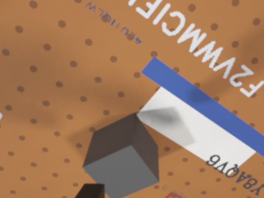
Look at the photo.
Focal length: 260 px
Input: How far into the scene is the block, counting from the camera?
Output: 156 millimeters
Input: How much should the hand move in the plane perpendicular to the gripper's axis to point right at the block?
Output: 34 millimeters left; 2 millimeters up
